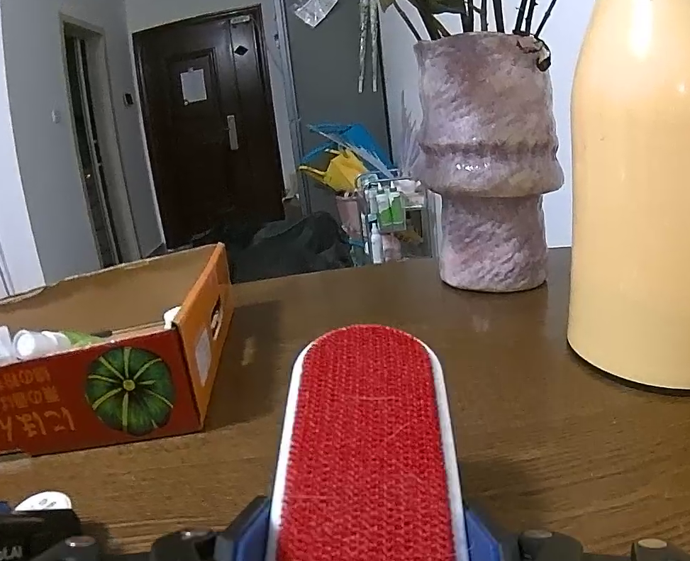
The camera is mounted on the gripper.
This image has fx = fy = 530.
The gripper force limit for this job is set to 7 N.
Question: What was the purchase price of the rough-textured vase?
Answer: The price of the vase cannot be determined from the photo.

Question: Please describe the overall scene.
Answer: The view looks across a brown wooden surface in an indoor room, with a red textured pad with a white rim in the foreground. An open printed cardboard box stands on the left, while a rough pinkish vase and a smooth pale yellow object stand on the right. A dark door and assorted household items are visible in the background.

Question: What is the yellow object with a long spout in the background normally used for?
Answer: It appears to be a watering can, which is normally used for watering plants.

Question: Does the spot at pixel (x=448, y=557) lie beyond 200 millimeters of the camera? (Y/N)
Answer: N.

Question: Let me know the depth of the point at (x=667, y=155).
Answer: Relative to the camera, the point at (x=667, y=155) sits at a depth of 251 millimeters.

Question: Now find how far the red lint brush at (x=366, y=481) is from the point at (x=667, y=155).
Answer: The straight-line distance between the point at (x=667, y=155) and the red lint brush at (x=366, y=481) is 248 millimeters.

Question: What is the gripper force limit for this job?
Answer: The limit is 7 N.

